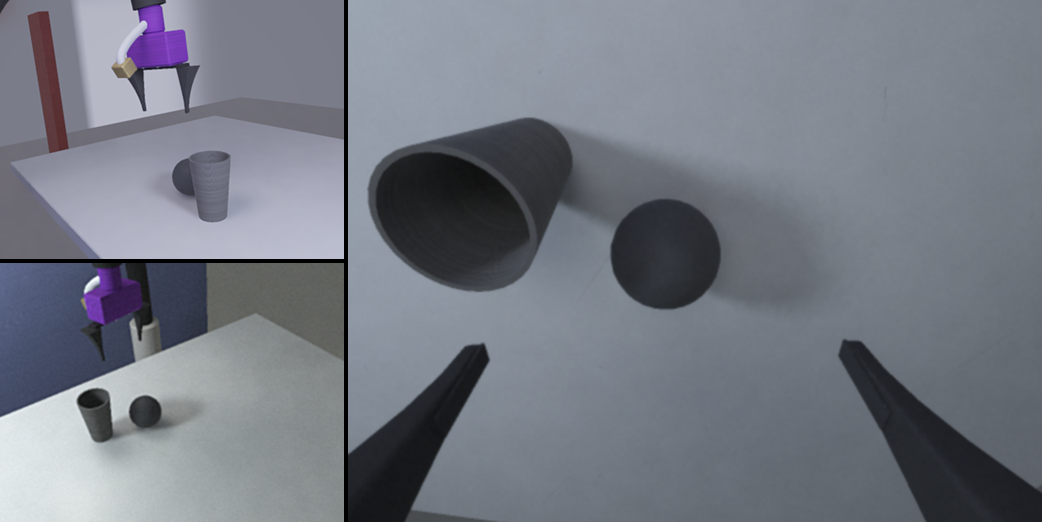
- How far back from the lens is the cup located at (471, 206)?
A) 42.8 centimetres
B) 5.0 centimetres
C) 10.2 centimetres
D) 20.9 centimetres
- D
- Where along the depth axis is the spot at (387, 320), counting from the camera?
A) 31.8 centimetres
B) 21.9 centimetres
- A
- Between the ball located at (666, 254) and the spot at (828, 224), what's closest to the camera?
A) the ball located at (666, 254)
B) the spot at (828, 224)
- A
- How far back from the lens is the spot at (453, 260)?
A) 18.1 centimetres
B) 11.3 centimetres
C) 47.2 centimetres
D) 29.3 centimetres
- A
- Compute the depth of the spot at (822, 505) in camera coordinates.
A) 8.0 centimetres
B) 14.7 centimetres
C) 27.2 centimetres
D) 50.3 centimetres
- D
- the camera and the spot at (631, 514) less than 100 centimetres apart?
A) Yes
B) No
- A
- Distance of the spot at (791, 264) from the lens?
A) 30.0 centimetres
B) 98.0 centimetres
C) 177.1 centimetres
D) 54.3 centimetres
- A
- What's the distance between the ball located at (666, 254) and the cup located at (471, 206)?
A) 11.6 centimetres
B) 17.8 centimetres
C) 7.5 centimetres
D) 4.9 centimetres
- A
